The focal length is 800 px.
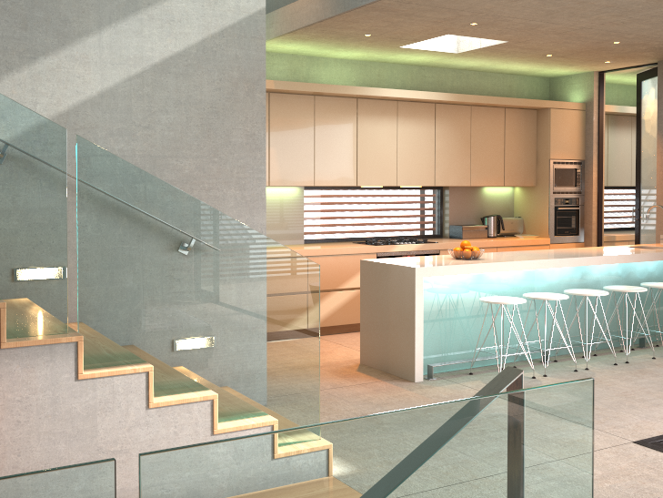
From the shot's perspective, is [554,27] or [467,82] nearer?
[554,27]

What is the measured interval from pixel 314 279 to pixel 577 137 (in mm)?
6652

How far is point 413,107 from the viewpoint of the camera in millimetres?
8925

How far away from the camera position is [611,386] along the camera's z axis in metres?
6.23

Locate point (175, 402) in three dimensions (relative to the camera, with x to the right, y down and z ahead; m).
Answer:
(-0.74, 0.73, 3.85)

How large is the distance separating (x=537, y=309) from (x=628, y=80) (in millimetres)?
5002

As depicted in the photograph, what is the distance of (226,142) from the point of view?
213 inches

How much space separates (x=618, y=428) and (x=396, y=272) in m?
2.08

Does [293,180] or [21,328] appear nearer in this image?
[21,328]

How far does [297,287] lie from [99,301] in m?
1.04

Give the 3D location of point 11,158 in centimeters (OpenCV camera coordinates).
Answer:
(-140, -39, 348)

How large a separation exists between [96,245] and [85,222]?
4.7 inches

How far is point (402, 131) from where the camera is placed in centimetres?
887

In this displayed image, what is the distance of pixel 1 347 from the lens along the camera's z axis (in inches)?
135

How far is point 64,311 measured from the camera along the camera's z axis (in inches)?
143

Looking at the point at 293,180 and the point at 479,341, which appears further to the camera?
the point at 293,180

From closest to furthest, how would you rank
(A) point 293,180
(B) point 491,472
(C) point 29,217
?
(B) point 491,472, (C) point 29,217, (A) point 293,180

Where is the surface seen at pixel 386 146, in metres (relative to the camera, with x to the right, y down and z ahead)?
(0.60, -1.13, 8.77)

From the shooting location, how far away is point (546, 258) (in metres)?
7.10

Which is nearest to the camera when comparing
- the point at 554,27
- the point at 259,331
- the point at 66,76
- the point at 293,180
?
the point at 259,331

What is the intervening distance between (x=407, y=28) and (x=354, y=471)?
5.83 metres

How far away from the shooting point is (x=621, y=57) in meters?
8.82

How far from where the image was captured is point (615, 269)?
302 inches
